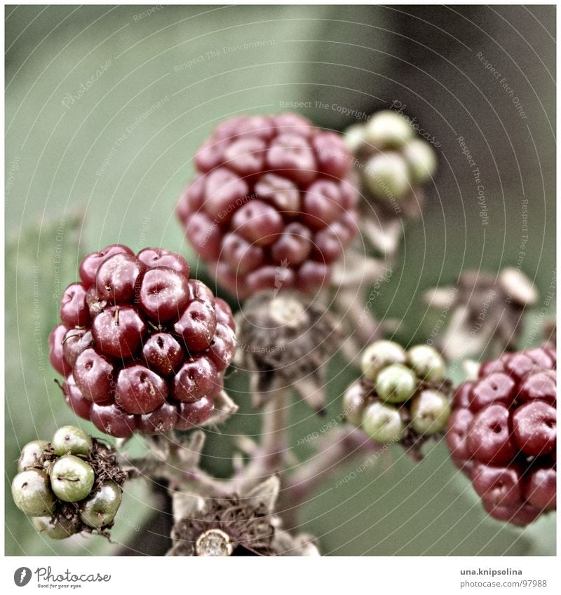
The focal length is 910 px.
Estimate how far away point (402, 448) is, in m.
0.083
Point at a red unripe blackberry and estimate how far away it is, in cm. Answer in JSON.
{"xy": [142, 343], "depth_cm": 7.3}
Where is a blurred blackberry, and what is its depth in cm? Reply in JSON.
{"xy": [509, 434], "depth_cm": 7.9}
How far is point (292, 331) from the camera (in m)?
0.083
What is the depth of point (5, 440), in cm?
8.6
